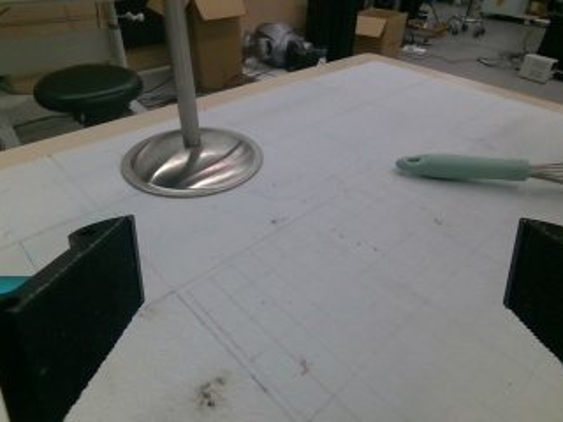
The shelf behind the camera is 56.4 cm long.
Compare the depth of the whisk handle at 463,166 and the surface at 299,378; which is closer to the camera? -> The surface at 299,378.
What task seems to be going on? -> Possibly picking up a kitchen utensil
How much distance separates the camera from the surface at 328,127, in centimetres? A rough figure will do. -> 49 centimetres.
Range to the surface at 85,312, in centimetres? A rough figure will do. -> 7 centimetres.
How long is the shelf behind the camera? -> 56.4 cm
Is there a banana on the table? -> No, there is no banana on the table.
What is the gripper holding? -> The gripper isn't holding anything.
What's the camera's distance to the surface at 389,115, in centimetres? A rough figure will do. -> 53 centimetres.
